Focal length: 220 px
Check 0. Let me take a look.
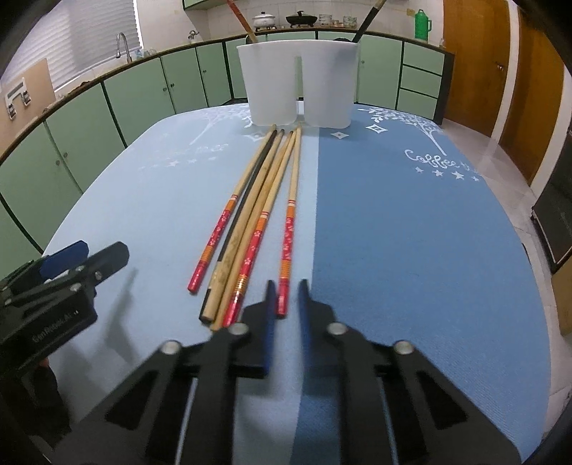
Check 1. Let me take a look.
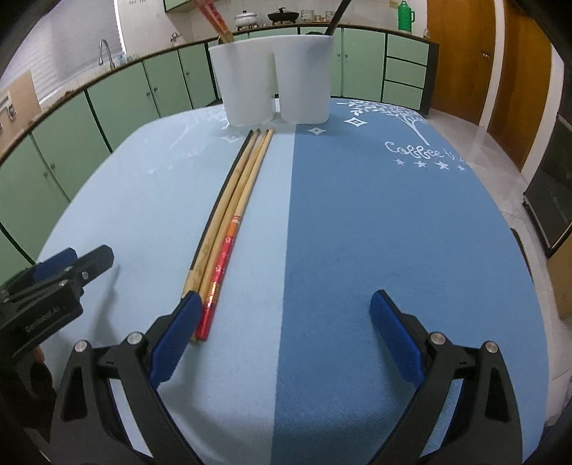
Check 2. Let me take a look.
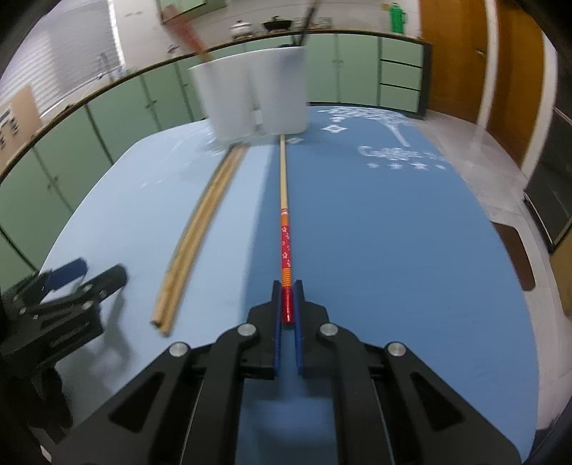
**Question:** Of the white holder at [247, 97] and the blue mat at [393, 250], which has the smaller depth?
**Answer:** The blue mat.

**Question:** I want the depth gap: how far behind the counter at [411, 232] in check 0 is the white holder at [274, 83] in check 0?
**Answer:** 82 mm.

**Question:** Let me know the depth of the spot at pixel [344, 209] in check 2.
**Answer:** 174 mm.

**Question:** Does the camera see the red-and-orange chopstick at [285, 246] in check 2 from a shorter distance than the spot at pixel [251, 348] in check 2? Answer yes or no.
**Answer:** No.

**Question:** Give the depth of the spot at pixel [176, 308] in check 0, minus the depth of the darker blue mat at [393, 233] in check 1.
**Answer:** -22 mm.

